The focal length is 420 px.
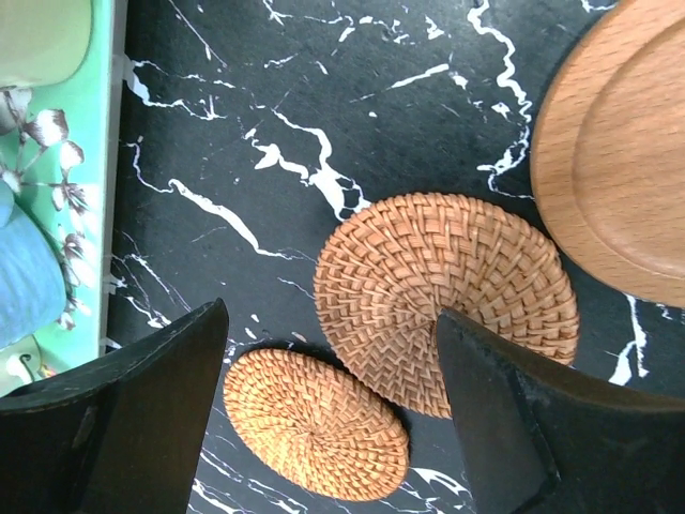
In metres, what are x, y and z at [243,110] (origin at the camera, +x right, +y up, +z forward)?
(-0.033, 0.054, 0.152)

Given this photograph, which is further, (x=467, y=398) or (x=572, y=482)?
(x=467, y=398)

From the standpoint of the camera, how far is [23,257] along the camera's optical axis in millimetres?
216

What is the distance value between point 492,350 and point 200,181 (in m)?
0.133

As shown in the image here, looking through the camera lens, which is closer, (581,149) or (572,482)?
(572,482)

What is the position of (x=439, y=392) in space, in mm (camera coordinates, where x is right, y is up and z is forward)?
(43, -54, 171)

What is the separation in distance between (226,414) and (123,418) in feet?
0.629

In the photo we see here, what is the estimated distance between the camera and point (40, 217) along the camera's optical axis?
22.5 cm

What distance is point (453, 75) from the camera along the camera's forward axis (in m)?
0.120

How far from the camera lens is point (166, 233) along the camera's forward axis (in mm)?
200

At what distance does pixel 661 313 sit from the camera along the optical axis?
0.420ft

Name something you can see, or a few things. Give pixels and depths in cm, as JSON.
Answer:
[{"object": "bigger-looking woven coaster", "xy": [444, 301], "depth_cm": 14.9}]

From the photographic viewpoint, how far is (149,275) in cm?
22.0

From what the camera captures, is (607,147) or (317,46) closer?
(607,147)

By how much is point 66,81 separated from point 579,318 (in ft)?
0.713

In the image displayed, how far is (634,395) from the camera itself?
2.78 inches

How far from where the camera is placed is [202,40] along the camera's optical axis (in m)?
0.145

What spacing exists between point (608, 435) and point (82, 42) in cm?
19.5
